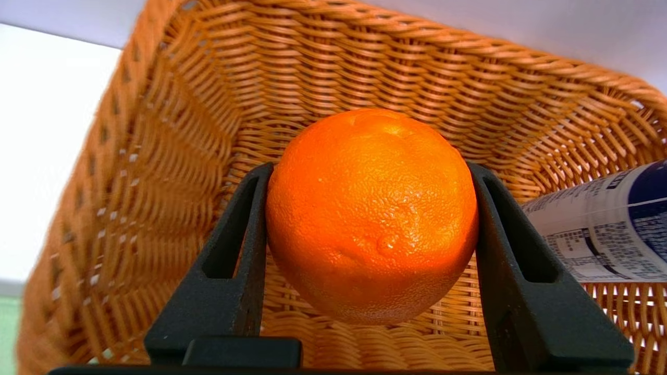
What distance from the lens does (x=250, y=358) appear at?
61 mm

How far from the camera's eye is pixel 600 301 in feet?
0.651

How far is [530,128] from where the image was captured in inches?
8.65

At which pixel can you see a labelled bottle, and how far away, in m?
(604, 218), 0.139 m

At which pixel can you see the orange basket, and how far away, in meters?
(156, 171), 0.153 meters

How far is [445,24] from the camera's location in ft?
0.600

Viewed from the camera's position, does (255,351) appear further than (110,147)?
No

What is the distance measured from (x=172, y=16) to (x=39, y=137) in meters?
0.130

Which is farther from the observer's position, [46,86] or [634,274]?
[46,86]

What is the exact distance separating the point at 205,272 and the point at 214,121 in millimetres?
133

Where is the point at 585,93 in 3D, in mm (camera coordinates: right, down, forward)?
(148, -57, 198)

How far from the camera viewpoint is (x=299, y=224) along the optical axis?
92 millimetres

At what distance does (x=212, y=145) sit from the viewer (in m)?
0.197

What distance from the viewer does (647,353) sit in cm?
17.1

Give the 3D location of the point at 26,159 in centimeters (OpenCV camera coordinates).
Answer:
(-18.6, -1.8, 20.1)

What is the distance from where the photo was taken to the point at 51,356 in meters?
0.104

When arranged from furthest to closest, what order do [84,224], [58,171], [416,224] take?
[58,171] > [84,224] > [416,224]

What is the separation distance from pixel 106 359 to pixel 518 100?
0.239 meters
